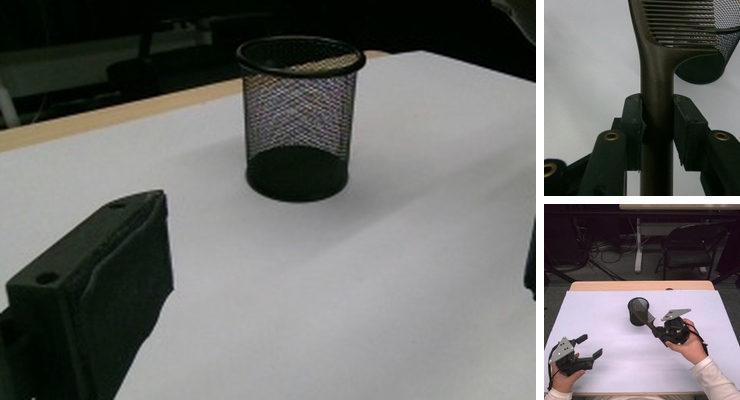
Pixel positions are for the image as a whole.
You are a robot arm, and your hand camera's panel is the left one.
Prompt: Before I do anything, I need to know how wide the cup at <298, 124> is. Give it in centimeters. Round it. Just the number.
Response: 8

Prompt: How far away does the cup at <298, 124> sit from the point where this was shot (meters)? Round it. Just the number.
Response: 0.29

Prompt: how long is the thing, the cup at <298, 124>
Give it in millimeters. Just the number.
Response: 127

